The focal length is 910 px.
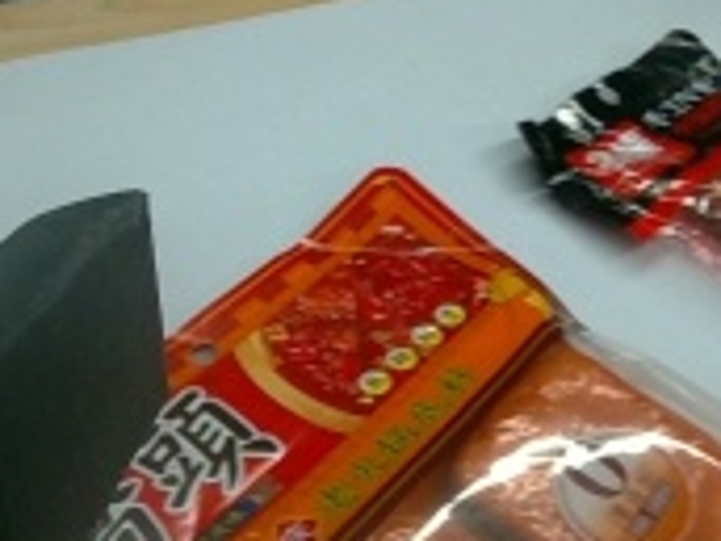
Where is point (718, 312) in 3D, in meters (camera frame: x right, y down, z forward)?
(0.119, 0.014, 0.291)

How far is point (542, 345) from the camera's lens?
0.257 meters

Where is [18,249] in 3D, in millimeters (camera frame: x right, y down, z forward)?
(-32, -2, 90)

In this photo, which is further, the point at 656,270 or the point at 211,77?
the point at 211,77

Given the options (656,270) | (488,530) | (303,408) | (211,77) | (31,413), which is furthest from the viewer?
(211,77)

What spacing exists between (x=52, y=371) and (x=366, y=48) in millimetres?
326

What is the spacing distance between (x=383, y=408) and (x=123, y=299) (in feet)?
0.519

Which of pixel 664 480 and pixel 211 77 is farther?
pixel 211 77

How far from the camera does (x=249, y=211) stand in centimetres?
31.4

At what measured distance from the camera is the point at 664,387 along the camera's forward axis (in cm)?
26.0

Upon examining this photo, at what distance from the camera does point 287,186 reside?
0.324 metres

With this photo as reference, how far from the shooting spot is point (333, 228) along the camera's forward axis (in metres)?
0.297

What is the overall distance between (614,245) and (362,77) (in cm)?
12.8

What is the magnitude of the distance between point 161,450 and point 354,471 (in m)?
0.050

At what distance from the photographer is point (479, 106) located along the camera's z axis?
36.4 cm

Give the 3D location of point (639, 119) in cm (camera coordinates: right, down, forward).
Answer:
(11.0, -5.9, 34.8)

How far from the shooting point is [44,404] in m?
0.078

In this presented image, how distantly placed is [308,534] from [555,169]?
167 millimetres

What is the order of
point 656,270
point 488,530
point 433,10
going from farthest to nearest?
point 433,10, point 656,270, point 488,530

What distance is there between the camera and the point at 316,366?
25.8 cm

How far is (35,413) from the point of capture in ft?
0.253

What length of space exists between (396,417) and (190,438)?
54mm
